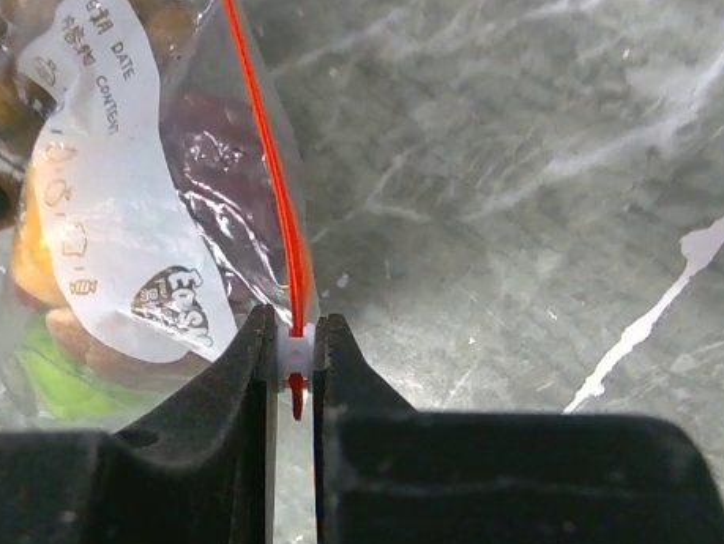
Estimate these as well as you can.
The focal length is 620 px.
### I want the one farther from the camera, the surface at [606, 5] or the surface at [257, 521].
surface at [606, 5]

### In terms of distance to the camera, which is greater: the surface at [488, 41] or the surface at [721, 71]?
surface at [488, 41]

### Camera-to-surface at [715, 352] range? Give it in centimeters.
20.4

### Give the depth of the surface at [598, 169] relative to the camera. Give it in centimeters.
21.5

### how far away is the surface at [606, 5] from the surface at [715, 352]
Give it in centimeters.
11.9

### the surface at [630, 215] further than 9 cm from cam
yes

